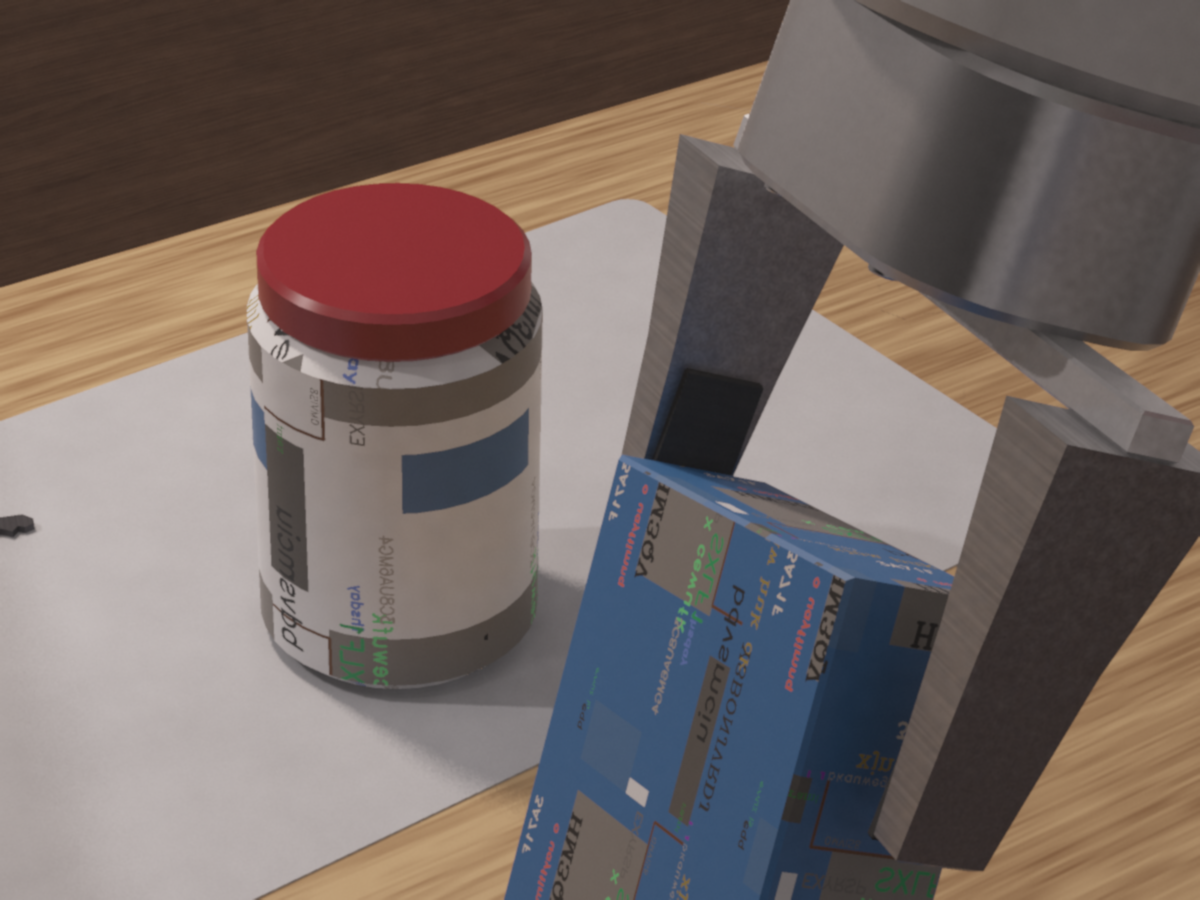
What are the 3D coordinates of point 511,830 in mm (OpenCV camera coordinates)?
(-24, 103, 803)

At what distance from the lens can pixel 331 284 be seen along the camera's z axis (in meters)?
0.792

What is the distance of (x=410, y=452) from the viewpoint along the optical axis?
0.799m

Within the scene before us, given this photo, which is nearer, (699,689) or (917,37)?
(917,37)

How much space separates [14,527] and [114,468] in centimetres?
4.5

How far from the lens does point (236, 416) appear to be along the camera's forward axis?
3.172 feet

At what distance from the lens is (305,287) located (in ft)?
2.592

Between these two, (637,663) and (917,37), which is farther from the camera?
(637,663)

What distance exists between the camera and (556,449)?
956 millimetres

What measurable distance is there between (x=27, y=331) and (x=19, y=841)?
262 mm

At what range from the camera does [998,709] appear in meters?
0.381

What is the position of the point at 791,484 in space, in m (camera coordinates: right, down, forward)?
(0.061, 0.011, 0.943)

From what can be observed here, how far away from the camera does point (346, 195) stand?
2.730 feet

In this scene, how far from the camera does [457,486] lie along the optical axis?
81.0 cm

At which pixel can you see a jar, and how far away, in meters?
(396,433), 0.795 meters

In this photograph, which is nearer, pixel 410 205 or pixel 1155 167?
pixel 1155 167

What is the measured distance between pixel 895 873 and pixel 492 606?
0.437 metres

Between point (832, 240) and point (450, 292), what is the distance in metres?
0.335
